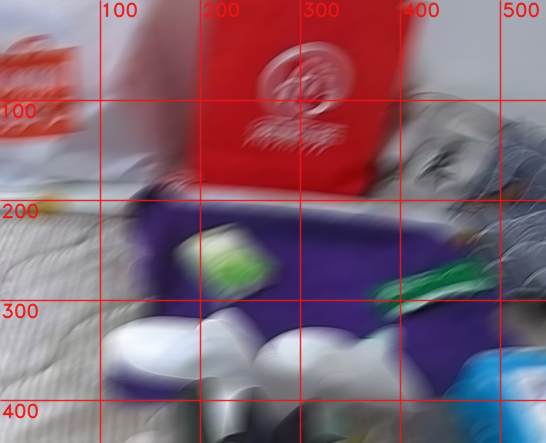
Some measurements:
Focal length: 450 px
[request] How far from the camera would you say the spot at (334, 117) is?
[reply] It's about 50.8 centimetres away.
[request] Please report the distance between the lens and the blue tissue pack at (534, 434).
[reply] The blue tissue pack at (534, 434) sits about 26.7 centimetres away.
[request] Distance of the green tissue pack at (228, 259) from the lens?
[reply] 41.1 centimetres.
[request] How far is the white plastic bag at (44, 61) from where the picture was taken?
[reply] Close to 36.8 centimetres.
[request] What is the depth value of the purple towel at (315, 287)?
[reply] About 43.5 centimetres.
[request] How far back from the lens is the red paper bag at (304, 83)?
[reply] 47.8 centimetres, roughly.
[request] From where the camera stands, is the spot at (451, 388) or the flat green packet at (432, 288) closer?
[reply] The spot at (451, 388) is closest.
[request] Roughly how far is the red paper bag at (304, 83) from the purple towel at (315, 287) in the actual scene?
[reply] I'd say 22.2 centimetres.
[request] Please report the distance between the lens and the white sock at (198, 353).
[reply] 11.9 centimetres from the camera.
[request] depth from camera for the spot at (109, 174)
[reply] Estimated at 45.5 centimetres.
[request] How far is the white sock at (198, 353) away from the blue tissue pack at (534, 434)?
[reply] They're about 28.9 centimetres apart.
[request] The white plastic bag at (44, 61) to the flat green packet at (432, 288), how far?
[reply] I'd say 44.0 centimetres.
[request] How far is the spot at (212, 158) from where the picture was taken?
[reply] 52.4 centimetres, roughly.
